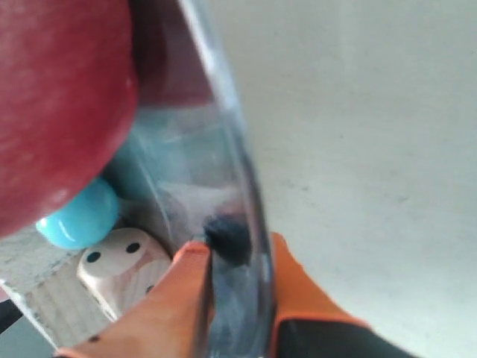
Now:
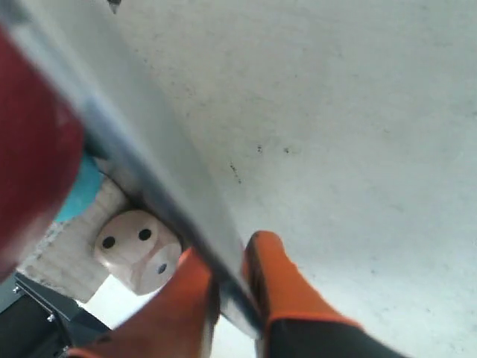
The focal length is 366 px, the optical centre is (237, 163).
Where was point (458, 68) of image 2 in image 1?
[275, 163]
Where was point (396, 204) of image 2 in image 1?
hidden
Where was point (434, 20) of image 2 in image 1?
[256, 138]
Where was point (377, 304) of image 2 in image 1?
hidden
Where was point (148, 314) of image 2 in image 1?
on the gripper
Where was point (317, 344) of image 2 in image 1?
on the gripper
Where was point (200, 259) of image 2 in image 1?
on the gripper
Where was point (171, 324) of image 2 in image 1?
on the gripper
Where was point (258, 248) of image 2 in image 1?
on the gripper
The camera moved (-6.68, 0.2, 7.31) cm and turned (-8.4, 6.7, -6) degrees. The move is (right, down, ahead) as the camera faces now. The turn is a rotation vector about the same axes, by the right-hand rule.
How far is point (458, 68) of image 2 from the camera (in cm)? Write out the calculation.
Same point in image 1: (275, 163)
Lens distortion: small
Corrected for the turn = (275, 163) rotated by (8.4, -6.7, 6) degrees = (235, 111)
Disparity in x = 235 - 458 = -223 px
Pixels from centre = 235 - 237 = -2 px
Depth = (focal length * move right - pixels from centre * move ahead) / disparity = (366 * (-6.68) - (-2) * 7.31) / (-223) = (-2444.88 - (-14.62)) / (-223) = -2430.26 / (-223) = 10.9 cm
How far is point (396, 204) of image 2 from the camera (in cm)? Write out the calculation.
Same point in image 1: hidden, so can't triangulate
Estimated depth ~ 14.3 cm
